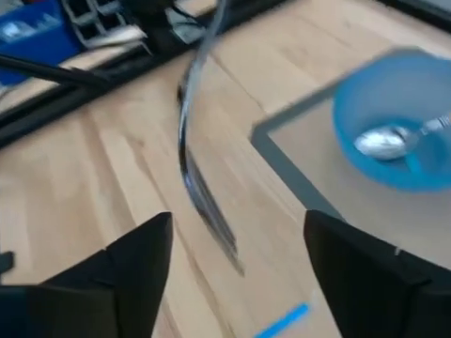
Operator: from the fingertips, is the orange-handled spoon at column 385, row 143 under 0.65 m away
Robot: yes
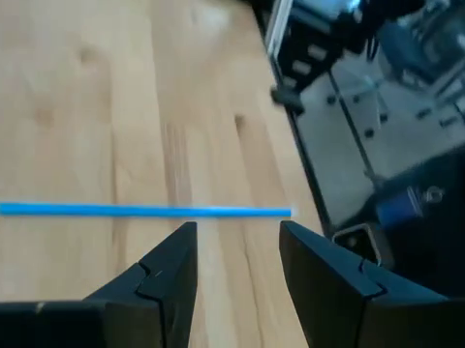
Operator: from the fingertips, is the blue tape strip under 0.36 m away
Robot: yes
